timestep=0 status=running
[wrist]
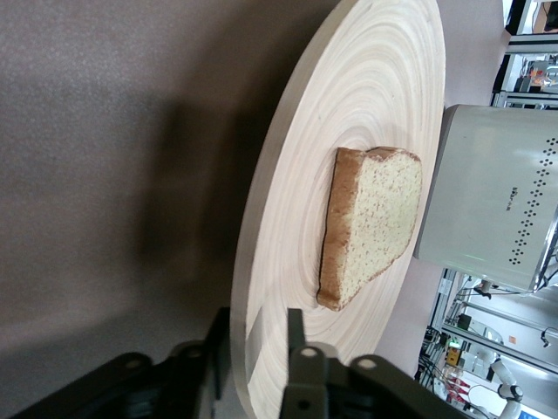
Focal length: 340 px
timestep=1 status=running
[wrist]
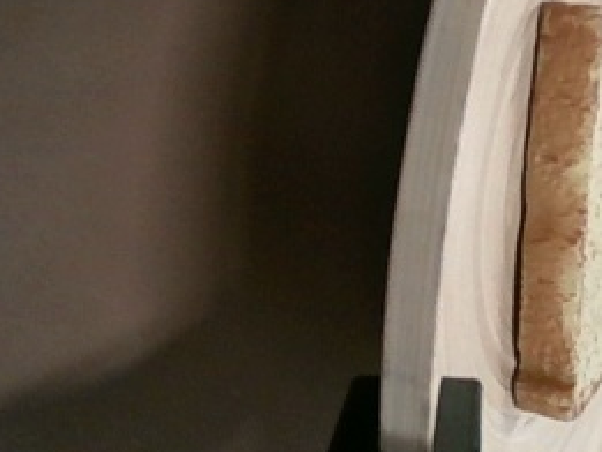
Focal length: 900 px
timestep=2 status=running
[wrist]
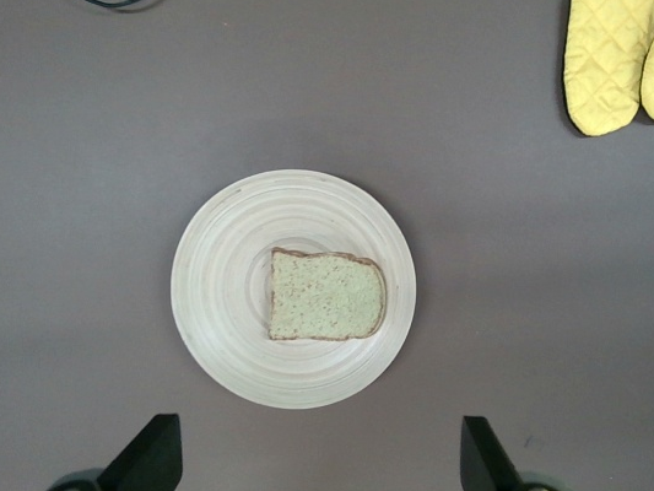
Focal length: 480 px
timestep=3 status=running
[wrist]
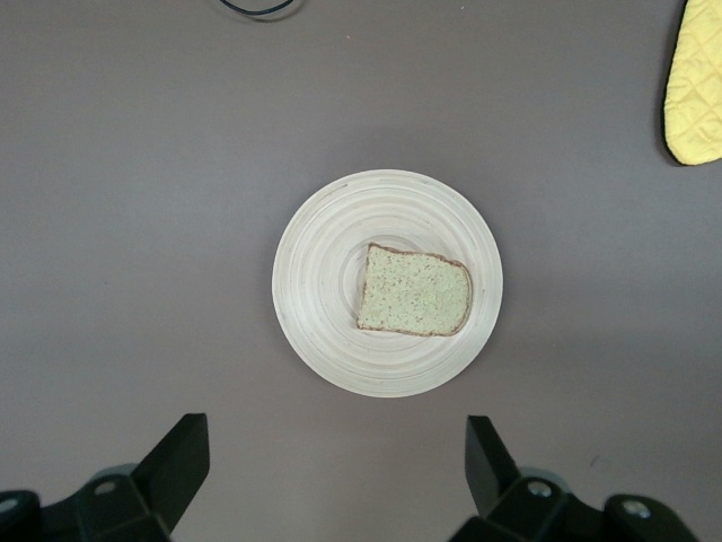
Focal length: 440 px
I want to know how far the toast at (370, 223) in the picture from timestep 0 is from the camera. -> Depth: 24.2 centimeters.
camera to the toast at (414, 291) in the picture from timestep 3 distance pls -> It's 58.1 centimeters away.
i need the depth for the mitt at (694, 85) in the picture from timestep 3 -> Approximately 55.9 centimeters.
